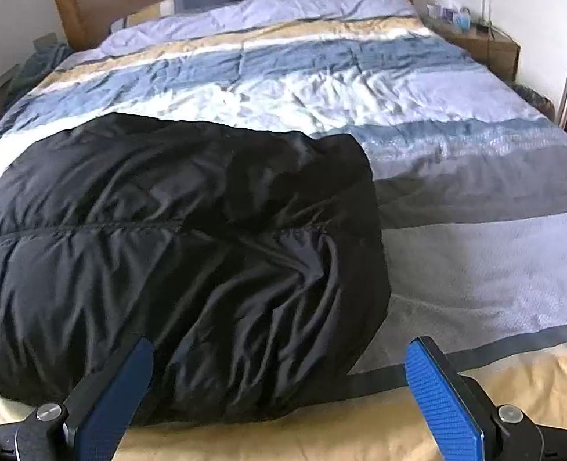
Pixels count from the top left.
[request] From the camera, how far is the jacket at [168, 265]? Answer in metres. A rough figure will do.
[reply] 0.26
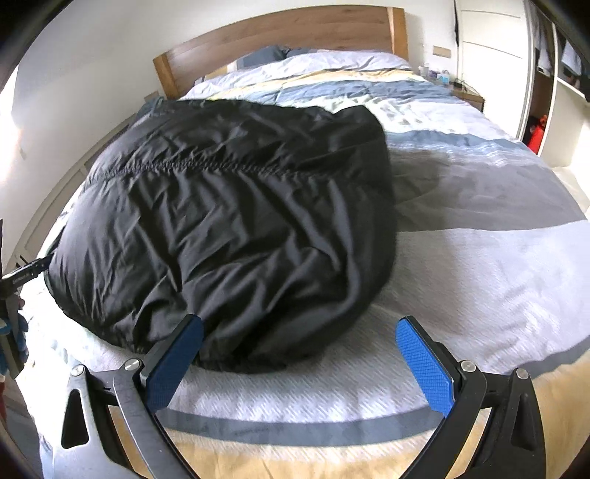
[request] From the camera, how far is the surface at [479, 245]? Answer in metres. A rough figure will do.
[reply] 0.19
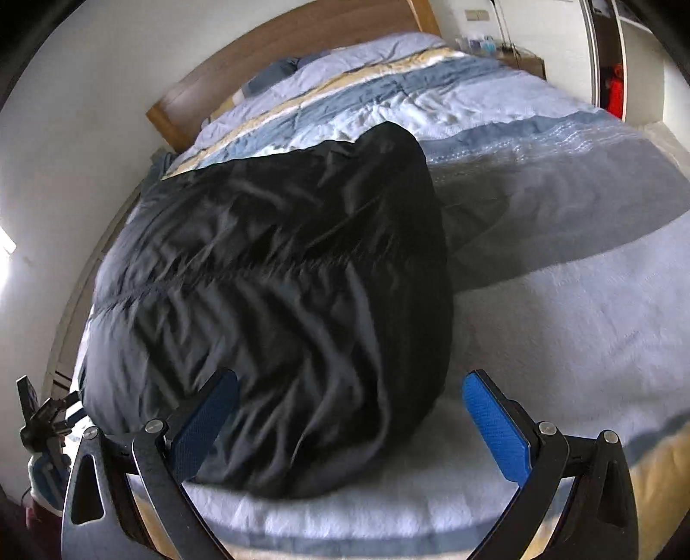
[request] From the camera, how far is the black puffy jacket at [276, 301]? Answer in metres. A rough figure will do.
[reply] 0.15
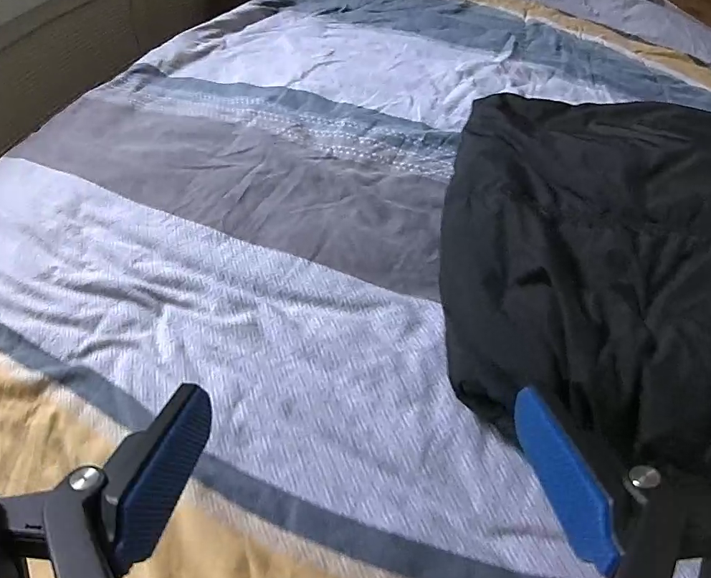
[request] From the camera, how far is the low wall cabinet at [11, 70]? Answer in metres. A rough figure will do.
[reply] 0.75
